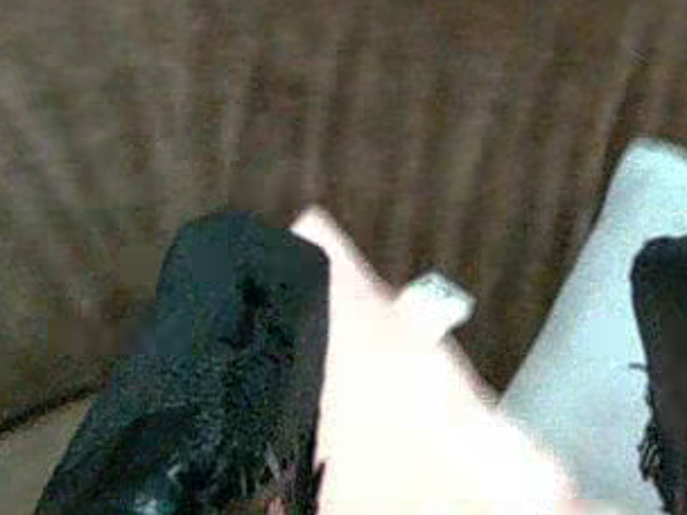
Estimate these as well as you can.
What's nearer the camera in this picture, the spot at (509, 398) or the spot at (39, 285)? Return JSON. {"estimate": "spot at (509, 398)"}
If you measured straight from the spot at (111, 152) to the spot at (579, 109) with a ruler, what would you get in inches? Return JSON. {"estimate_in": 11.6}
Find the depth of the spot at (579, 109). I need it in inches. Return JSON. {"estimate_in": 20.4}
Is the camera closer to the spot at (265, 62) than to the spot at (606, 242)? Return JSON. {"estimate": false}
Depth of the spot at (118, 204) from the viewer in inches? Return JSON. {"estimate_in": 23.9}
